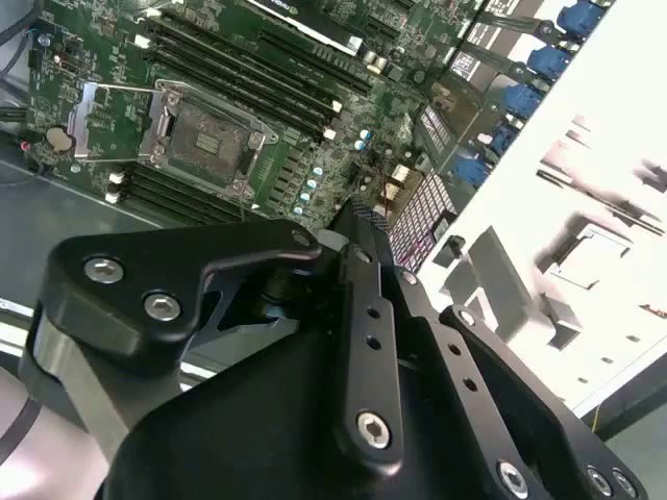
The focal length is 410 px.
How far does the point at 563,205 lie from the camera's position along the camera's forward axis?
37.3 centimetres

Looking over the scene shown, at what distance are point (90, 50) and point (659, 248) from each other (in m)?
0.534

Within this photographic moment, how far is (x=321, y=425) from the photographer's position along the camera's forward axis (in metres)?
0.068

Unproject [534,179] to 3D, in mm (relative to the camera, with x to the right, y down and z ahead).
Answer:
(178, -59, 361)

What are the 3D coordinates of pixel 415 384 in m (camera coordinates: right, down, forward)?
(0.018, 0.030, 0.090)

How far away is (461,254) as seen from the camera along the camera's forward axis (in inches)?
8.48

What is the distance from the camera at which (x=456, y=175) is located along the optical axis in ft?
0.751

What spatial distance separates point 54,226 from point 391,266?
30.2cm

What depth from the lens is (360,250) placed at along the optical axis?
0.128 m

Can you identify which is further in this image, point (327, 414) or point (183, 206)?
point (183, 206)

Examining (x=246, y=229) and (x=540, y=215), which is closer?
(x=246, y=229)

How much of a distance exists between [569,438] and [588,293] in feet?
1.306

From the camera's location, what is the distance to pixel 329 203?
36.9 cm

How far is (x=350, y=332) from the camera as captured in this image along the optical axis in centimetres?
8.4

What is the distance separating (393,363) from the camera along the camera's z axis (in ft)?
0.269

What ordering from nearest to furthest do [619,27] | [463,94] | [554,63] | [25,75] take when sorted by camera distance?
[619,27], [554,63], [463,94], [25,75]

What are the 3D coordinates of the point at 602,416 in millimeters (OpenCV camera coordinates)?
(1178, 736, 1774)

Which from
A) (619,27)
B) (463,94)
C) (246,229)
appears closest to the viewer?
(246,229)

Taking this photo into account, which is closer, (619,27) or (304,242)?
(304,242)

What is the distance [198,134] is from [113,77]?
76 mm

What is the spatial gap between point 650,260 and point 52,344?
49.8 cm

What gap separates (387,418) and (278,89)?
29.6 centimetres

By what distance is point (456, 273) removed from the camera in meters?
0.415
